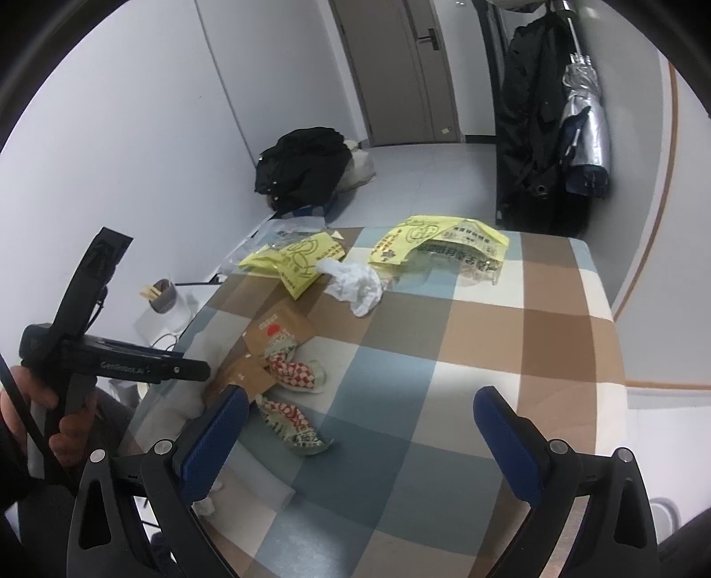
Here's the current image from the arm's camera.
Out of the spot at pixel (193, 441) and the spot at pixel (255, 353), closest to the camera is the spot at pixel (193, 441).
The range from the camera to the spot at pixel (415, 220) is 30.1 centimeters.
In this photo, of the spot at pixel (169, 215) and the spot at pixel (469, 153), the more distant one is the spot at pixel (469, 153).
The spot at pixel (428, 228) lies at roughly 27.4 centimeters from the camera.
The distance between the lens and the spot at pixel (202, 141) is 89.2 centimeters.
